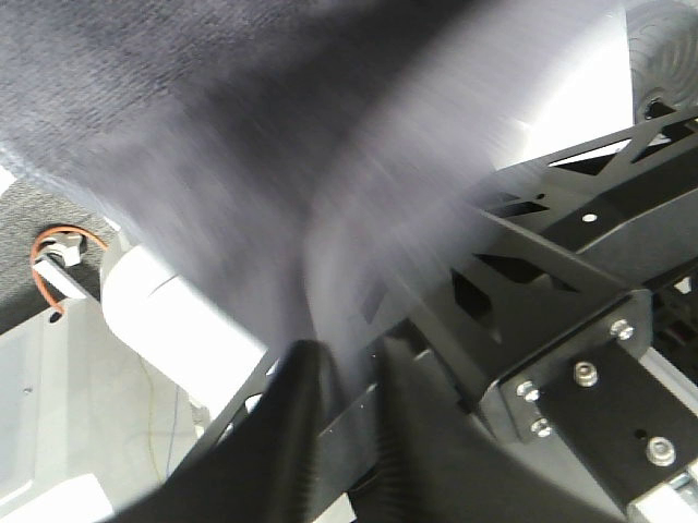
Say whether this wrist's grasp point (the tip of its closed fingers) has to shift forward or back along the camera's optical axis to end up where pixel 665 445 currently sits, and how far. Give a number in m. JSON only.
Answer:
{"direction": "forward", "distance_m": 0.080}

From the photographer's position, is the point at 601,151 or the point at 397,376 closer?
the point at 397,376

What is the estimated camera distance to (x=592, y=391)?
22.7 centimetres

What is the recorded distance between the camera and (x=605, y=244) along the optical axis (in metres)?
0.299

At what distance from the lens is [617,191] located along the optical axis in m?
0.305

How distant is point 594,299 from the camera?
0.756 feet

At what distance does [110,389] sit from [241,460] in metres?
0.884

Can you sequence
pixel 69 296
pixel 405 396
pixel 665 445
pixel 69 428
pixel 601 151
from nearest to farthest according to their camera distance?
pixel 405 396, pixel 665 445, pixel 601 151, pixel 69 428, pixel 69 296

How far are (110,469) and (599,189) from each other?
2.316 ft

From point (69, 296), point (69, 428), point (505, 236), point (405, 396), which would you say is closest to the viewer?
point (405, 396)

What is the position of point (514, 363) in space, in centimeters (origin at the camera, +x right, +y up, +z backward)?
(7.0, -5.3, -22.8)

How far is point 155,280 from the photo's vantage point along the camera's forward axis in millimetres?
396

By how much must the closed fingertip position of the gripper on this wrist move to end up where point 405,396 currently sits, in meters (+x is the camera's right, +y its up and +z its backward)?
(0.010, 0.005, 0.029)

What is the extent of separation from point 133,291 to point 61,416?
0.460 m

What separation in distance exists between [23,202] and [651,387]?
0.938m

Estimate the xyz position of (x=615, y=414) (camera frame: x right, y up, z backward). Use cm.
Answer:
(10.8, -7.1, -21.9)

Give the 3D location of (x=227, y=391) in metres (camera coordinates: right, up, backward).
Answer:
(-0.108, -0.139, -0.488)

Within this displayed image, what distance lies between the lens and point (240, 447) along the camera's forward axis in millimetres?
76

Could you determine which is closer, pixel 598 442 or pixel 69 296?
pixel 598 442

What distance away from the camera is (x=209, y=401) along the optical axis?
0.496 m

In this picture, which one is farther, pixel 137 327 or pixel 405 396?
pixel 137 327

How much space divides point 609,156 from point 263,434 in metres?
0.322

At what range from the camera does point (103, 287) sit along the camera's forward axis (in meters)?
0.415

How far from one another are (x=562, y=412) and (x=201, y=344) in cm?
30.1

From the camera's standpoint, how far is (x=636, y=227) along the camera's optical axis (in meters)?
0.296

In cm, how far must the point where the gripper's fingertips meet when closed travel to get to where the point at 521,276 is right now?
17.9

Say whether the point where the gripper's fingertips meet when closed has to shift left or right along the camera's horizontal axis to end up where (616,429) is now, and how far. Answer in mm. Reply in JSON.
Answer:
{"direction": "right", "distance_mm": 107}
